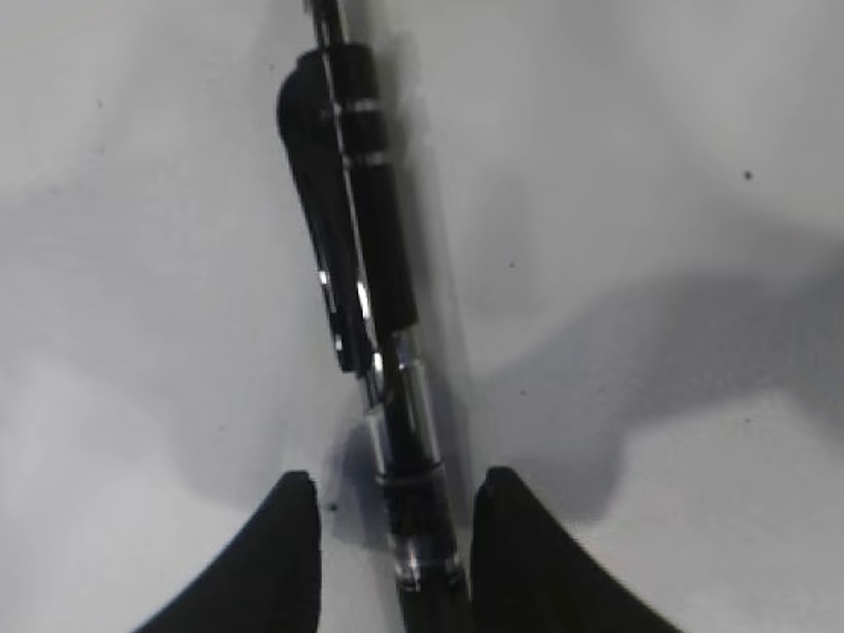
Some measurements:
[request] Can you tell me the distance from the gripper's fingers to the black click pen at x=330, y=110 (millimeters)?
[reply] Distance from the claw tips to the black click pen at x=330, y=110 is estimated at 60 millimeters.
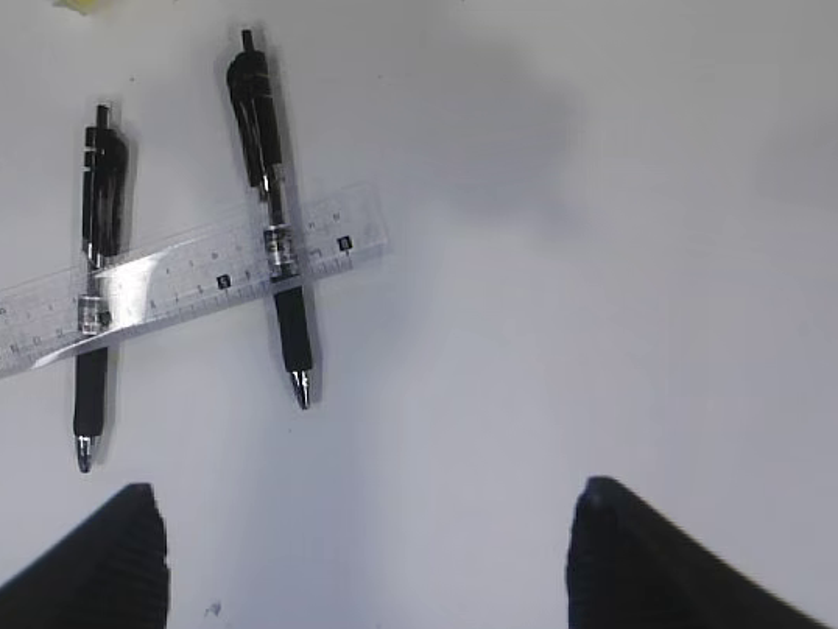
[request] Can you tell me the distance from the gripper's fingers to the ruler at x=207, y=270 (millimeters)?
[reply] Distance from the claw tips to the ruler at x=207, y=270 is estimated at 197 millimeters.
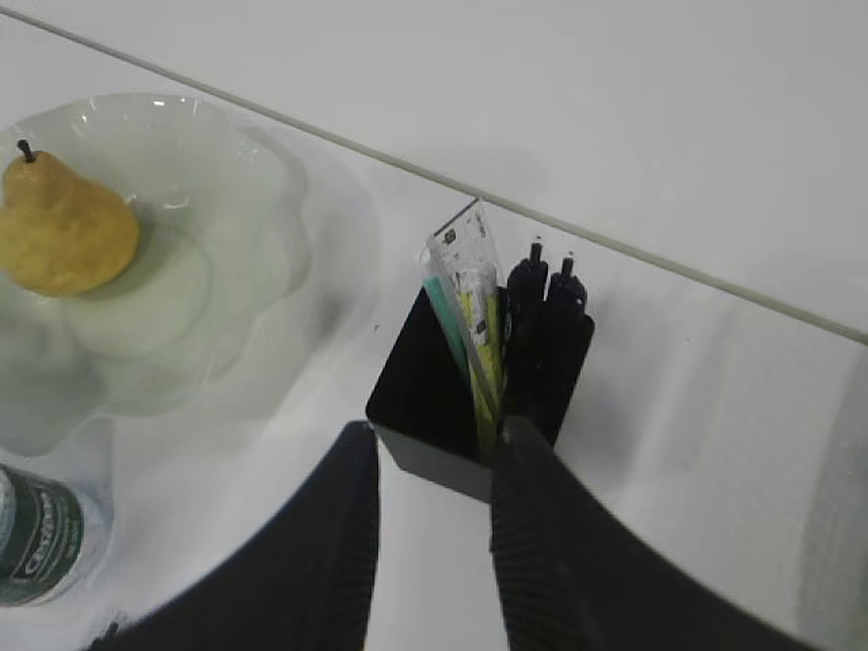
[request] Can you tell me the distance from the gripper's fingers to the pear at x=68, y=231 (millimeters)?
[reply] Distance from the claw tips to the pear at x=68, y=231 is estimated at 330 millimeters.
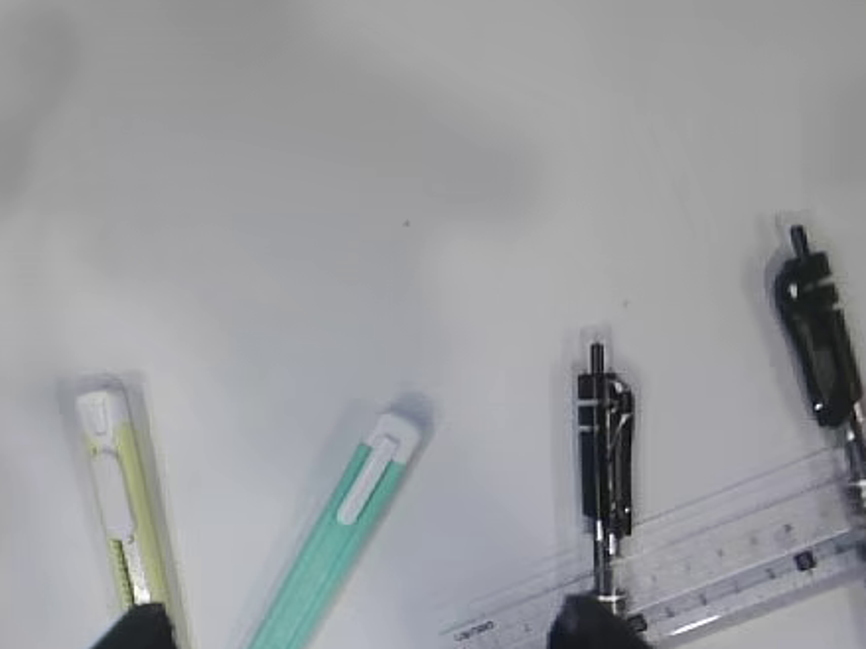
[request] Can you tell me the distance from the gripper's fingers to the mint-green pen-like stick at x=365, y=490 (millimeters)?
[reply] Distance from the claw tips to the mint-green pen-like stick at x=365, y=490 is estimated at 172 millimeters.
